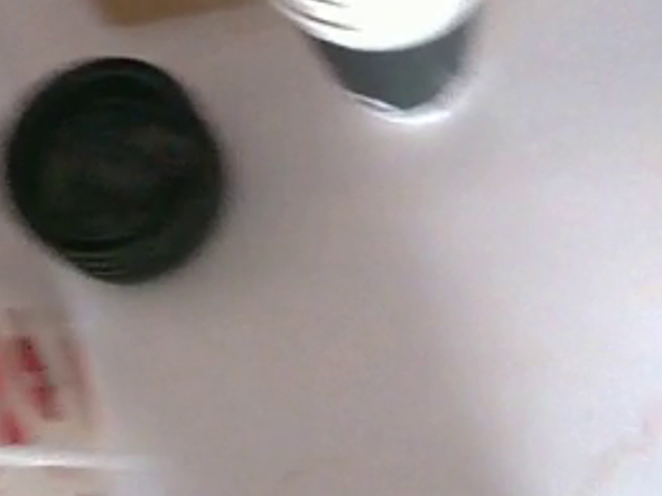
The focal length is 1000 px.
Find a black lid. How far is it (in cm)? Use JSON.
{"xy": [110, 171], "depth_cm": 43.2}
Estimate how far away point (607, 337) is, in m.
0.40
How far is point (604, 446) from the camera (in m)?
0.38
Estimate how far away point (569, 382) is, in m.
0.40
